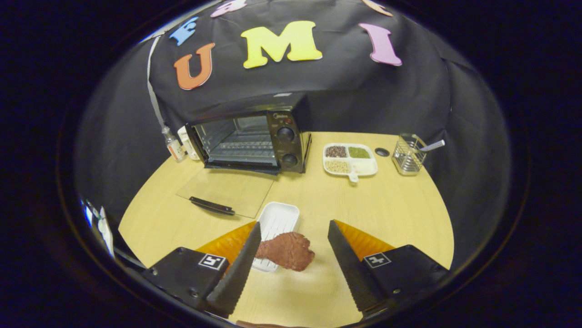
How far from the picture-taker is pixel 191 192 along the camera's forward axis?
1.199ft

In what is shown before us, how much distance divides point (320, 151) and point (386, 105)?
44.0cm

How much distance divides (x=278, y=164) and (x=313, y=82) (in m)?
0.440

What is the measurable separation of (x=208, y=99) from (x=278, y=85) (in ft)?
1.251

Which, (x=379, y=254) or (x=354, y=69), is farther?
(x=354, y=69)

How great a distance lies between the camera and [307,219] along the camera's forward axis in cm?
28.3

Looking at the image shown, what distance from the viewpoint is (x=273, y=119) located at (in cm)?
28.6

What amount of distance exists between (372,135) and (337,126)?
174 millimetres

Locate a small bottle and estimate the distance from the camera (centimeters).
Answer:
(173, 145), 47.7 centimeters

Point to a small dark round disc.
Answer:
[383,151]

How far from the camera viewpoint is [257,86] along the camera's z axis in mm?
552

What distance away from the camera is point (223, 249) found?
0.267 feet

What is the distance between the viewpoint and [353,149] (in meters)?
0.446

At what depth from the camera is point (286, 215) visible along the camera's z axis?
275 mm

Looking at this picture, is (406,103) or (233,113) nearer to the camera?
(233,113)

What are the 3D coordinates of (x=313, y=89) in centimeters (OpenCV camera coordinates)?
(7.6, -37.0, 54.0)

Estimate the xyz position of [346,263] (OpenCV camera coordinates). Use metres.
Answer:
(0.039, 0.084, 0.081)

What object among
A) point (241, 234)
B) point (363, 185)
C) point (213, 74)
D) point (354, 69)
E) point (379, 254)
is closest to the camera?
point (379, 254)

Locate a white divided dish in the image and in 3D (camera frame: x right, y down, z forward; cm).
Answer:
[351, 160], at (16.2, -1.8, 40.2)

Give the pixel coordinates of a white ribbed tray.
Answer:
(278, 223)

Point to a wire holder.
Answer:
(408, 156)

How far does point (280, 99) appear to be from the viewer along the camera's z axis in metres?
0.365

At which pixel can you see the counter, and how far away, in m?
(386, 214), 0.261 m
